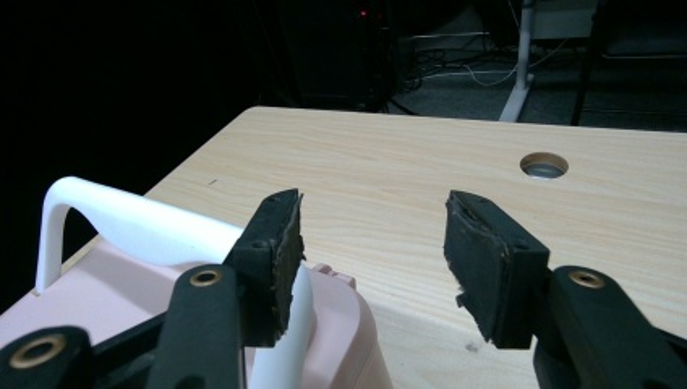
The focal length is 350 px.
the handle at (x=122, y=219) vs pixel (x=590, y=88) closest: the handle at (x=122, y=219)
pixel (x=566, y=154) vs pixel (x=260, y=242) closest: pixel (x=260, y=242)
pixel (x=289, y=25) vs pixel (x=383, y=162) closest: pixel (x=383, y=162)
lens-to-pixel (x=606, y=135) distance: 417 millimeters
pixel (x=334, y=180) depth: 476 millimeters
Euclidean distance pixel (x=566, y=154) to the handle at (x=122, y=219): 445 millimeters
